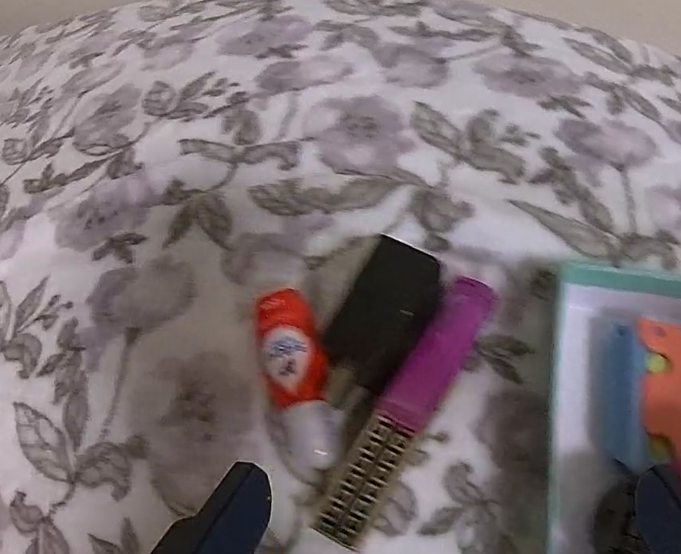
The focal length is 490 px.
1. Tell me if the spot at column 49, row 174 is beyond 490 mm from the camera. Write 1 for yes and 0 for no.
0
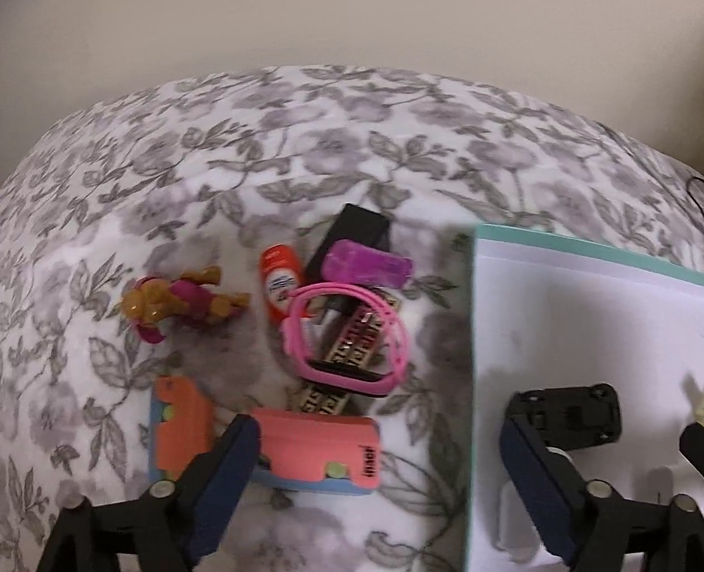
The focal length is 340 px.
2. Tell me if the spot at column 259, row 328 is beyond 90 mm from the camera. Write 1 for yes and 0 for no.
1
